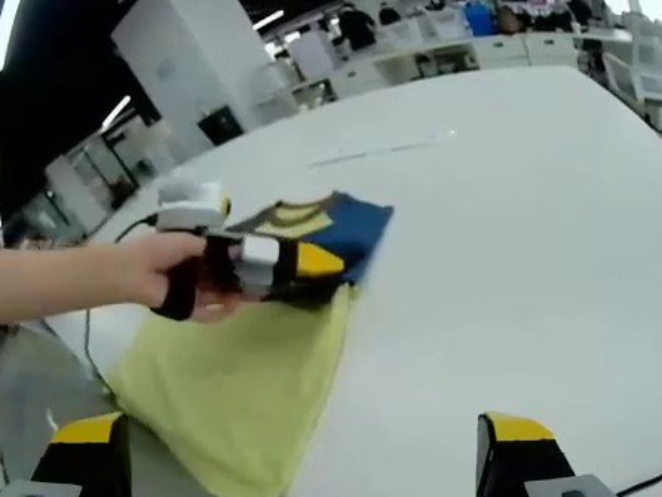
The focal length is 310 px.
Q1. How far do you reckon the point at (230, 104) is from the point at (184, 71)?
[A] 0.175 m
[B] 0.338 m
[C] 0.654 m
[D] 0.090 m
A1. [C]

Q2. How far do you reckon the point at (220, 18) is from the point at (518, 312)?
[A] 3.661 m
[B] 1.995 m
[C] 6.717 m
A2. [A]

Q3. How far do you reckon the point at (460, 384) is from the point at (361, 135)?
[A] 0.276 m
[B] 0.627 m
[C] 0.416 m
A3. [B]

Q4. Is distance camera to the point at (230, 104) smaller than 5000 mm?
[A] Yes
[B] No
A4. [A]

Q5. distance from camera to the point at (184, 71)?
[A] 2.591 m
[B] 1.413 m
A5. [A]

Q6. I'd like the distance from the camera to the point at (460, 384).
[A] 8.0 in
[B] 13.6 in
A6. [A]

